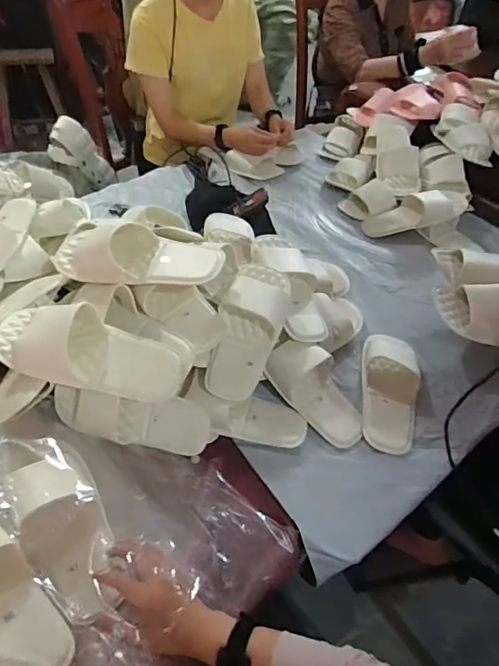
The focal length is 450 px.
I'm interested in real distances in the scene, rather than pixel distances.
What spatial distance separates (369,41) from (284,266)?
1076 mm

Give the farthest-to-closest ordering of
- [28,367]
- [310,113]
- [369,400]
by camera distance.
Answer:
[310,113] > [369,400] > [28,367]

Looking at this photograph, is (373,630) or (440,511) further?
(373,630)

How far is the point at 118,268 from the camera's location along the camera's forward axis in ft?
2.136

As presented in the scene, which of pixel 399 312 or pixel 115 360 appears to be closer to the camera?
pixel 115 360

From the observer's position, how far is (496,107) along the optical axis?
3.453 feet

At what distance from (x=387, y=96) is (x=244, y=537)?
1.113m

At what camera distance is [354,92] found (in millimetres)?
1286

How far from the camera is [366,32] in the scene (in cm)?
142.3

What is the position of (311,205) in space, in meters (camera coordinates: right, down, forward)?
(0.144, -0.297, 1.054)

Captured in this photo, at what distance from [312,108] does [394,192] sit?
0.804 m

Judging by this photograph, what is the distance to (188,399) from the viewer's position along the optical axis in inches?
25.61

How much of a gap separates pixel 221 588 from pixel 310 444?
0.227 meters

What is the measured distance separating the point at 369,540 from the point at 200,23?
1224 mm

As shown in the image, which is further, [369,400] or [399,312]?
[399,312]

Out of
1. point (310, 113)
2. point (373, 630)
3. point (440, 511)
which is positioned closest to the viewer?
point (440, 511)

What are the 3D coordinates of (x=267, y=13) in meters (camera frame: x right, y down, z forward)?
(0.088, -1.603, 2.276)

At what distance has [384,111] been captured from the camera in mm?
1170

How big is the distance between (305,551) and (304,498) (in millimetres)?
65

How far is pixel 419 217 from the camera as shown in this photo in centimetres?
98.2

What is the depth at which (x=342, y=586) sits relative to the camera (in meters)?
1.114

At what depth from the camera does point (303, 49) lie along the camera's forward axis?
153.5 cm

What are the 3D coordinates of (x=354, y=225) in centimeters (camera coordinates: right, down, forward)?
(23.5, -24.1, 101.1)
